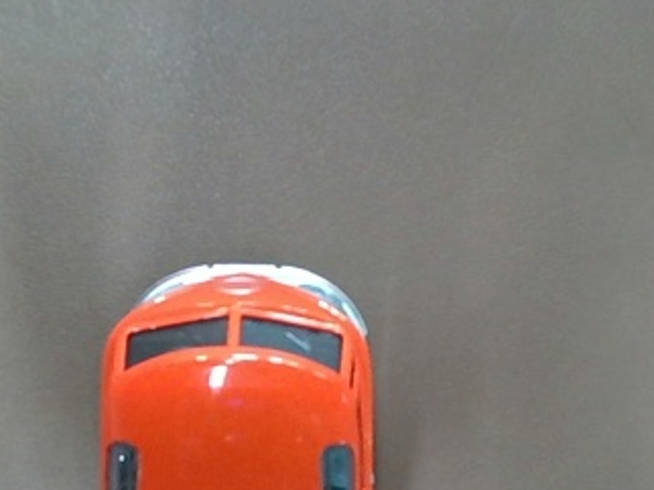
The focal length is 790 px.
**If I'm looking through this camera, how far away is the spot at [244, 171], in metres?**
About 0.172 metres

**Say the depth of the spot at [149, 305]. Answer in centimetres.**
About 12.9 centimetres

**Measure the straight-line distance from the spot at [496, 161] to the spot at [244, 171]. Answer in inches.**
About 2.2 inches

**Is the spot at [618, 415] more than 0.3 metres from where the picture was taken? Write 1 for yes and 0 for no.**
0

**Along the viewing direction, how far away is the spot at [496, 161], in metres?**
About 0.176 metres

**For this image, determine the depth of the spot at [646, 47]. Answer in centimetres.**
About 17.9 centimetres

